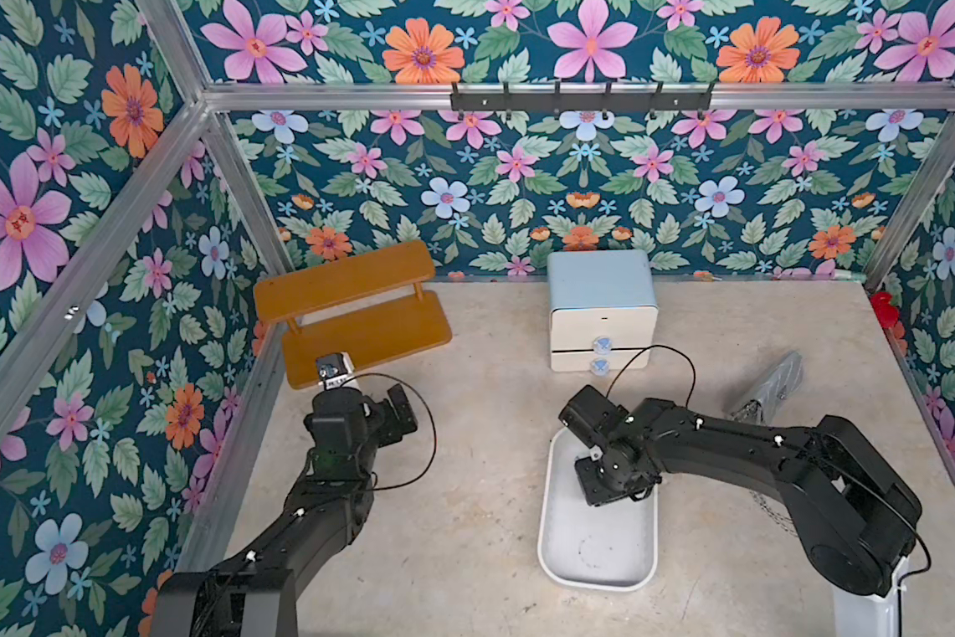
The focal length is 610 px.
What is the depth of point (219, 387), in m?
1.052
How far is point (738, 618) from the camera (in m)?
0.830
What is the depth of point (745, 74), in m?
0.943
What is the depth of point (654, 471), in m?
0.689
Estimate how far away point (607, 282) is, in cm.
100.1
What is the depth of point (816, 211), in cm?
113.9
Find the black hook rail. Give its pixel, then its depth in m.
(659, 100), 0.936 m
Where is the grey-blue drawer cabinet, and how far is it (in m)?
(602, 308), 0.964 m
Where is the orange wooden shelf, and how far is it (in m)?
(419, 322), 1.161 m
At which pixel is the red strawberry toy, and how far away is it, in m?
(887, 314), 1.192 m
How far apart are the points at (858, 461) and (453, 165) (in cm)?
79.8
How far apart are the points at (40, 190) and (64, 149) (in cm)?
6.6
